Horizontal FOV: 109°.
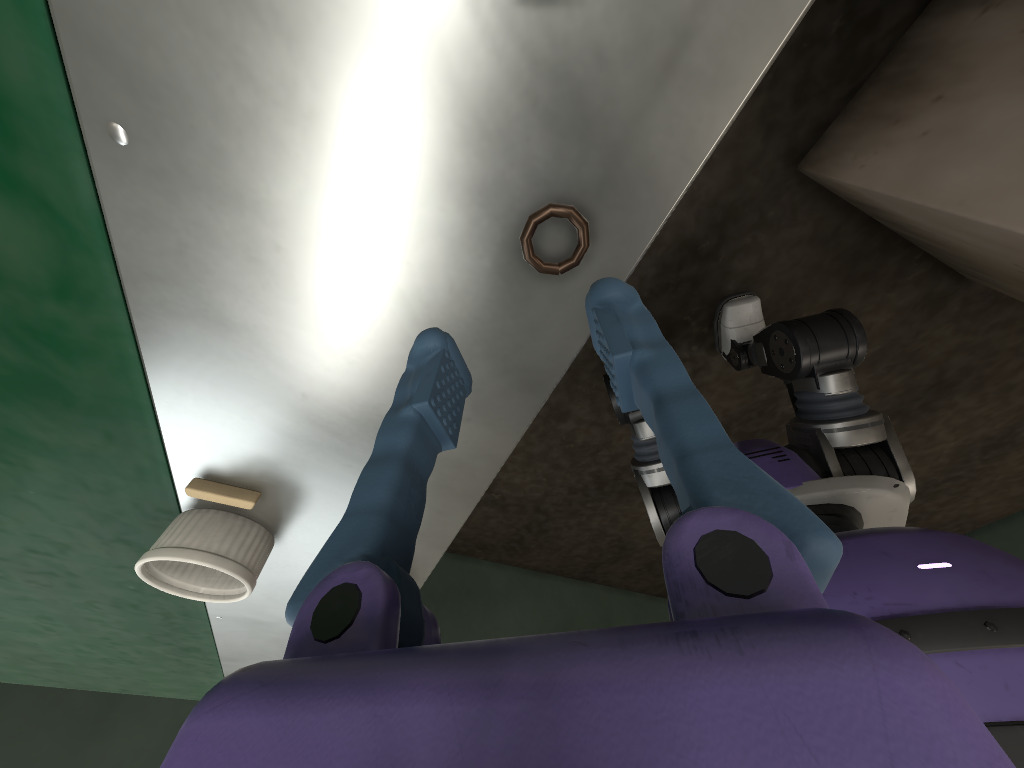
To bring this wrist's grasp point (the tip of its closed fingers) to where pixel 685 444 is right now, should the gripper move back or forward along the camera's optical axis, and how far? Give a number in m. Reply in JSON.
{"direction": "back", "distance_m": 0.065}

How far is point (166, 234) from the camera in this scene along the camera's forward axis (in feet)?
0.572

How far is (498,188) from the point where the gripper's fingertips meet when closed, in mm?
76

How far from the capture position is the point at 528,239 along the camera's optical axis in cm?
16.9

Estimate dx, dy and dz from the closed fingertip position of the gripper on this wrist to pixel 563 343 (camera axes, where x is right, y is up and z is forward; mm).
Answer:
(26, 7, 76)

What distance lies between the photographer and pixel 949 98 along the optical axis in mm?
566

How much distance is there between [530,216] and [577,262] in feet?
0.102

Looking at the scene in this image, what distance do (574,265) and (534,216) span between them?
0.099 feet

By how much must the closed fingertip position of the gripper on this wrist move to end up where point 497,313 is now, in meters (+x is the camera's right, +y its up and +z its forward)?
(-0.012, 0.023, 0.065)

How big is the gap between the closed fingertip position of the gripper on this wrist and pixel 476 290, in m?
0.069

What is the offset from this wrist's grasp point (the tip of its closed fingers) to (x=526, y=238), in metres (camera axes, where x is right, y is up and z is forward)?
(0.002, 0.051, 0.033)

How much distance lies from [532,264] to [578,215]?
1.17 inches

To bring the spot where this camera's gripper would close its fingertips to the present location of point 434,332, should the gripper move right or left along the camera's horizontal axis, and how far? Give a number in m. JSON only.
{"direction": "left", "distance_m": 0.032}

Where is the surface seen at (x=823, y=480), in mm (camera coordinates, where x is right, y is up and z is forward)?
(531, -164, 618)

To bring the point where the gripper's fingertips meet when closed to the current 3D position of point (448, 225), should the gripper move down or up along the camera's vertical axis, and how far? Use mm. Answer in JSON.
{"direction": "up", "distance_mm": 58}

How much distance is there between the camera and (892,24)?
2.180ft

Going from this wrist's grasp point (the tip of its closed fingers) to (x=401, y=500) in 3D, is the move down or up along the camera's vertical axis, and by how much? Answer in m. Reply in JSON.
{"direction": "down", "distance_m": 0.045}

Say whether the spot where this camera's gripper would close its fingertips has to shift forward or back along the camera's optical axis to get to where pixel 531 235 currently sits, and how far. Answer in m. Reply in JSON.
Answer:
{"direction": "forward", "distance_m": 0.033}

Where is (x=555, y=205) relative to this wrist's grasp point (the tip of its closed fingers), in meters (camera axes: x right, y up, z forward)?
(0.015, 0.063, 0.026)

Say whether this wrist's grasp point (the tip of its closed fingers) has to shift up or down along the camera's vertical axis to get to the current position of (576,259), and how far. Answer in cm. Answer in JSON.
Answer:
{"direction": "up", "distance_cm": 4.4}
